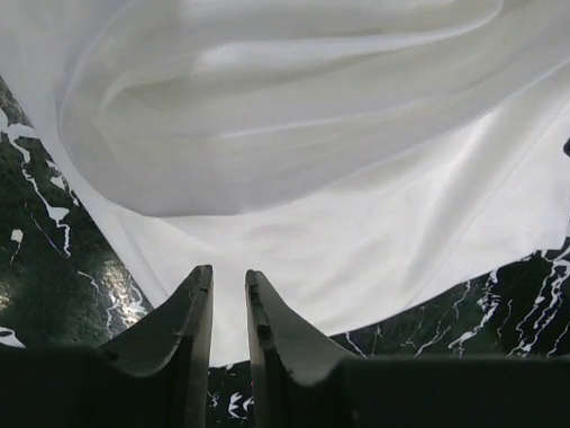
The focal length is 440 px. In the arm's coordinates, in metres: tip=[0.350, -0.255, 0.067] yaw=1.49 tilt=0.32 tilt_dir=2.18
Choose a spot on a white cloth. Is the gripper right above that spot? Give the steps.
White cloth: at (342, 123)
Where the gripper would land: (208, 213)
Gap right in the picture ≈ 0.052 m
Gap up in the picture ≈ 0.034 m
Picture right, in the arm's axes = (cos(yaw), sin(yaw)) = (cos(1.49), sin(1.49)) = (0.081, 0.997)
Picture up, in the arm's axes = (-sin(yaw), cos(yaw)) = (-0.997, 0.081)
Move = gap right × picture right + gap up × picture up = 0.052 × (0.081, 0.997) + 0.034 × (-0.997, 0.081) = (-0.030, 0.055) m
New position = tip + move = (0.350, -0.255) + (-0.030, 0.055) = (0.320, -0.200) m
Length of the move = √((-0.030)² + 0.055²) = 0.063 m
Lined up (within 0.02 m)? 0.063 ≥ 0.02, so no
